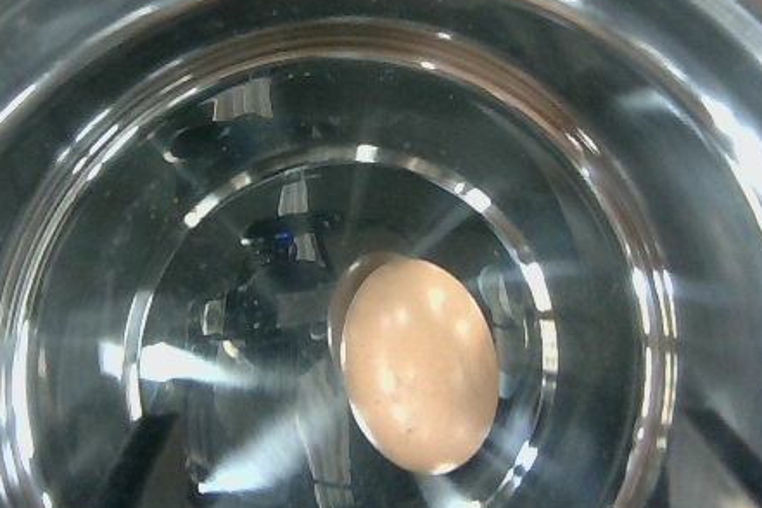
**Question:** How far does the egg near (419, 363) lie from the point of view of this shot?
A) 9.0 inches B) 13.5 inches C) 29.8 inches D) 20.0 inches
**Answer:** A

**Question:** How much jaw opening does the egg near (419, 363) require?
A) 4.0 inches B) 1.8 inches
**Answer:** B

